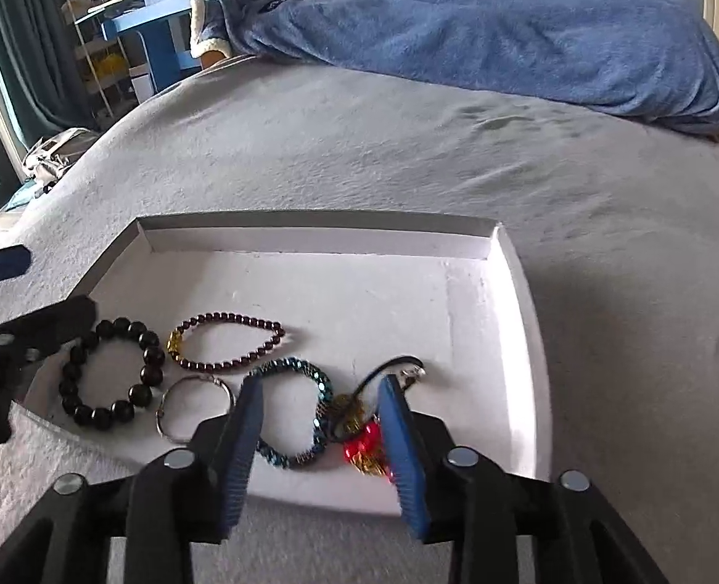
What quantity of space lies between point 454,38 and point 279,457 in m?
0.835

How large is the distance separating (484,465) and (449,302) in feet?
0.563

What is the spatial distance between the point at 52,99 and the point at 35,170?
488 millimetres

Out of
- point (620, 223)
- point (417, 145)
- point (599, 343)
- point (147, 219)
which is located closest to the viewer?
point (599, 343)

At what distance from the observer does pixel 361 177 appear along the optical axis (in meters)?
0.374

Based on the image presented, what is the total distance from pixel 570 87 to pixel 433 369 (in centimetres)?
74.3

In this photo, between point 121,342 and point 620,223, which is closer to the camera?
point 121,342

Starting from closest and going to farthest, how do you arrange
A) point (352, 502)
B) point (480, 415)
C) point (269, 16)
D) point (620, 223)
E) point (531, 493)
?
point (531, 493) < point (352, 502) < point (480, 415) < point (620, 223) < point (269, 16)

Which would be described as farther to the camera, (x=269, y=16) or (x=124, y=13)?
(x=124, y=13)

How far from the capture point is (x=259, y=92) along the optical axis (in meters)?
0.634

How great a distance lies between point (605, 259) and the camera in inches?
10.90

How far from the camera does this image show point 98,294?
23.7 centimetres

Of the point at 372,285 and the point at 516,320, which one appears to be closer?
the point at 516,320

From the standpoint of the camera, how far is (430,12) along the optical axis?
673 millimetres

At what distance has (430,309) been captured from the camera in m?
0.238

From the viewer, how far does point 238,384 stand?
0.204 meters

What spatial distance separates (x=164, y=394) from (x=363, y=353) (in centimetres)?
12.1

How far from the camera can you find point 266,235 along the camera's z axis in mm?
275

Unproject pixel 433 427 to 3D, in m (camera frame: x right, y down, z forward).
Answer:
(0.020, 0.035, 0.093)

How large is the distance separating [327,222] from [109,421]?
19.4 cm

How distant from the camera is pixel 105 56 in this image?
141.3 cm

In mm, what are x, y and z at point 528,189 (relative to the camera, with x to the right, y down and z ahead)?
(177, -106, 357)

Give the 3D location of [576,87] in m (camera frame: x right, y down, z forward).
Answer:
(0.466, -0.419, 0.612)
